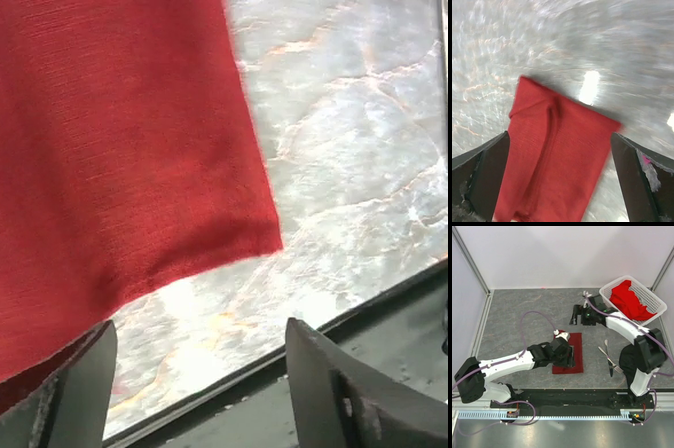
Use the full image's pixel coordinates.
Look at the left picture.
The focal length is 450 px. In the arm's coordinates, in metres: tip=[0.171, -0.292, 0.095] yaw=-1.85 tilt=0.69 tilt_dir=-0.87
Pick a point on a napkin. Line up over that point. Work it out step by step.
Napkin: pixel (50, 172)
Going straight down, the gripper lands at: (130, 266)
Offset right in the picture ≈ -0.032 m
Offset up in the picture ≈ 0.047 m
Picture right, in the arm's axes = (cos(yaw), sin(yaw)) = (cos(-1.85), sin(-1.85)) = (-0.276, -0.961)
Picture up, in the arm's axes = (-sin(yaw), cos(yaw)) = (0.961, -0.276)
Move = offset right × picture right + offset up × picture up = -0.032 × (-0.276, -0.961) + 0.047 × (0.961, -0.276) = (0.054, 0.018) m
Goal = tip + move = (0.171, -0.292) + (0.054, 0.018) = (0.225, -0.274) m
Length of the move = √(0.054² + 0.018²) = 0.057 m
Lined up to begin with (within 0.02 m)? 0.057 ≥ 0.02, so no
